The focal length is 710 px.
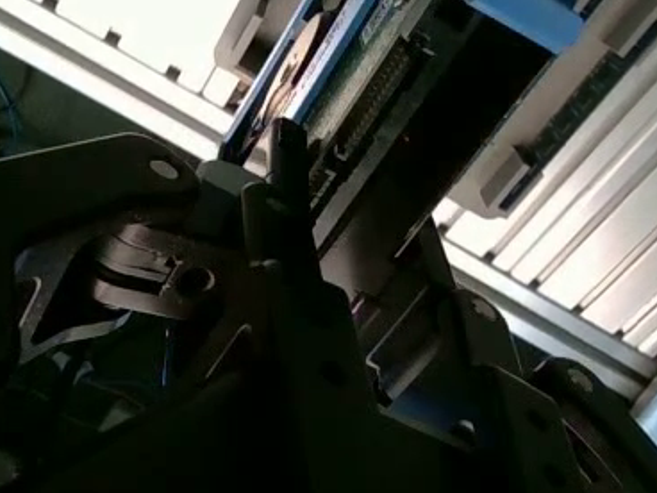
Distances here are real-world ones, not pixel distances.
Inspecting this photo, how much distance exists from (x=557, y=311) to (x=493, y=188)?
12.8 centimetres

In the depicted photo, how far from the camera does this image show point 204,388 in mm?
84

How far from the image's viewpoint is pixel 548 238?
1.574ft

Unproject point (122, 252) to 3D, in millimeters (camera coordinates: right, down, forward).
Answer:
(-31, 1, 105)

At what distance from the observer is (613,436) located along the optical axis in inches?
4.57

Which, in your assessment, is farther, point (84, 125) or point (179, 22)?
point (84, 125)

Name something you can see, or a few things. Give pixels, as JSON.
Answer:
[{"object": "disk", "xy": [379, 33]}]

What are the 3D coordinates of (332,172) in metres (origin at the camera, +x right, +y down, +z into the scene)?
(0.001, -0.014, 0.135)

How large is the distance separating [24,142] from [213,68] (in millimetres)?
1067

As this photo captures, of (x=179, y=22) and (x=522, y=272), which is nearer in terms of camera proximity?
(x=179, y=22)

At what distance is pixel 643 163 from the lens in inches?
17.84

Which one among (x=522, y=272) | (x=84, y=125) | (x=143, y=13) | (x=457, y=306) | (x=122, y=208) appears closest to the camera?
(x=122, y=208)

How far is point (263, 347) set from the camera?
0.294 ft

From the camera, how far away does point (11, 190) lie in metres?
0.090

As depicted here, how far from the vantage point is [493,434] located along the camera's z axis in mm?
95

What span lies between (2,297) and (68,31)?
0.373 meters

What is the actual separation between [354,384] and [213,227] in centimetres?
4.1

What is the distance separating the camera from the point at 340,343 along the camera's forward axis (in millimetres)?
93
